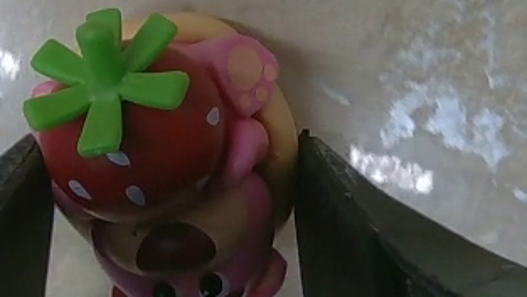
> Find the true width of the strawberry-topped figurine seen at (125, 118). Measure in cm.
3.2
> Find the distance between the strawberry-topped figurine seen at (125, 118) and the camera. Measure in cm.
10.8
